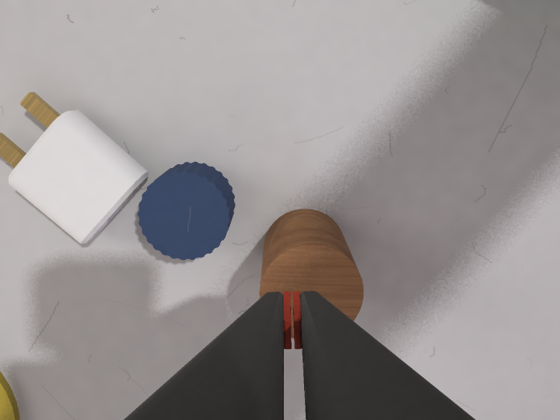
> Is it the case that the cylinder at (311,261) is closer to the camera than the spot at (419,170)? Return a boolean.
true
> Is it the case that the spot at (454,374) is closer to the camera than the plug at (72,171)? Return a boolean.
false
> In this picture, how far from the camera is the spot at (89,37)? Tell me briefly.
Looks like 7.7 in.
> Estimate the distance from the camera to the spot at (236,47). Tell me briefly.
I'd estimate 7.8 in.
